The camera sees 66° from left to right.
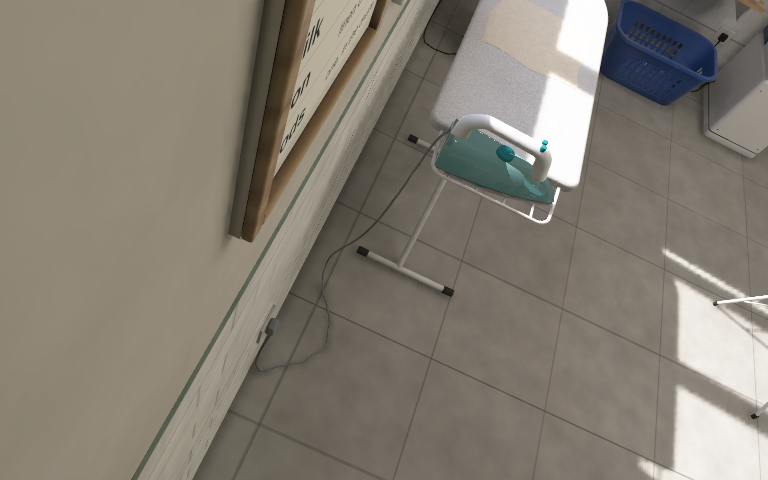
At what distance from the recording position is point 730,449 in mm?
2179

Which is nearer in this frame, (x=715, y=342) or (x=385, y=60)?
(x=385, y=60)

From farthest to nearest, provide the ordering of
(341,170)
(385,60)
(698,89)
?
1. (698,89)
2. (341,170)
3. (385,60)

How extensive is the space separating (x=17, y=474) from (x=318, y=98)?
16.72 inches

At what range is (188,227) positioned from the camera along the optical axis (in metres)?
0.407

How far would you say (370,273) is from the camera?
2.113m

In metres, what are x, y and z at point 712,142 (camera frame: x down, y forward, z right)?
(-0.519, 3.167, 1.749)

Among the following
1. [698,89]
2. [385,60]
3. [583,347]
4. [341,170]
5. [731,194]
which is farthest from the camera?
[698,89]

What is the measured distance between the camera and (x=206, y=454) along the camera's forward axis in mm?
1650

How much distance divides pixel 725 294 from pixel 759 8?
1340mm

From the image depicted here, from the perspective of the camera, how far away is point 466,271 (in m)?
2.243

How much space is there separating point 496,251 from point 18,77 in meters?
2.241

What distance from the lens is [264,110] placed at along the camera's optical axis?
41.0 centimetres

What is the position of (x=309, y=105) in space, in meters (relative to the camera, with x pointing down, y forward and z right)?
(-0.131, 0.579, -0.073)

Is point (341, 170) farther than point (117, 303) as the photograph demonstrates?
Yes

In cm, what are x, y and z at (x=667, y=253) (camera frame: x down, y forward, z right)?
(5.9, 262.0, 124.9)

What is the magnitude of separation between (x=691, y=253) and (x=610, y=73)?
3.530 feet

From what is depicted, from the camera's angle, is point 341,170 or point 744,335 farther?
point 744,335

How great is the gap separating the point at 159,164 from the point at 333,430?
1.609 meters

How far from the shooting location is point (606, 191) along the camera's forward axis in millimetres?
2713

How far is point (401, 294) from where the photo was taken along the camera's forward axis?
6.909 ft

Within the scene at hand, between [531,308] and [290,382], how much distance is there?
0.958 m

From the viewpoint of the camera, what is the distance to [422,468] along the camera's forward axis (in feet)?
5.932
